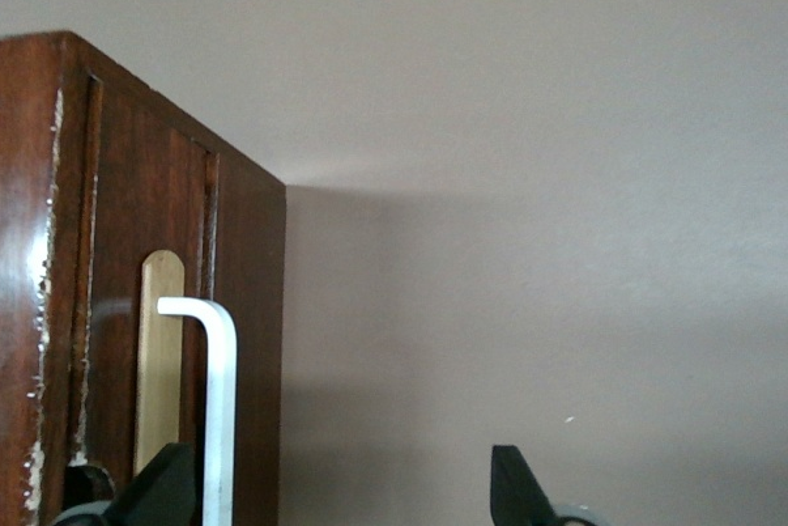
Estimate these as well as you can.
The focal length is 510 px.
the handle camera range:
8.2 in
sideways alignment to the handle:
2.1 in left
